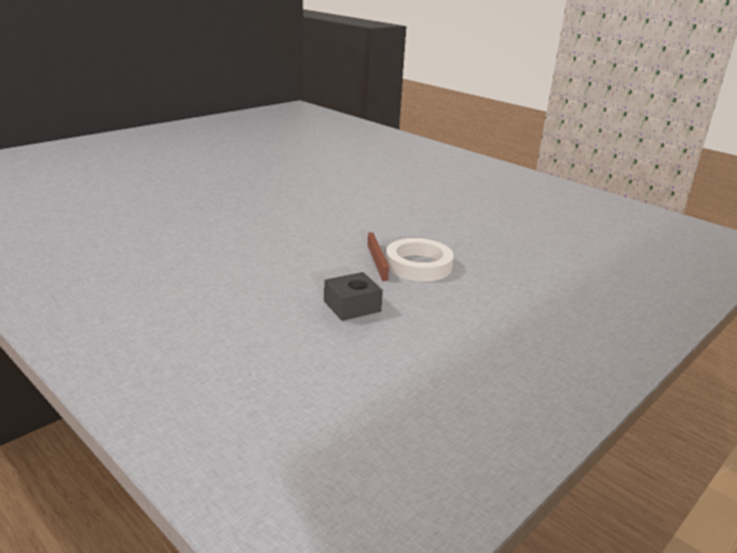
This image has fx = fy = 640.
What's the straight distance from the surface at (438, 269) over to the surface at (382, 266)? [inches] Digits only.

3

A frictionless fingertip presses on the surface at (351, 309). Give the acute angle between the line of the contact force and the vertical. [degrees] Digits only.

90

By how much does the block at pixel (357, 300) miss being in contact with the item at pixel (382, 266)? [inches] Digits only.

2

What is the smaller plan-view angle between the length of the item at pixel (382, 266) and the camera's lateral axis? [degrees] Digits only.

80

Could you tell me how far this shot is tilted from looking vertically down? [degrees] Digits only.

62

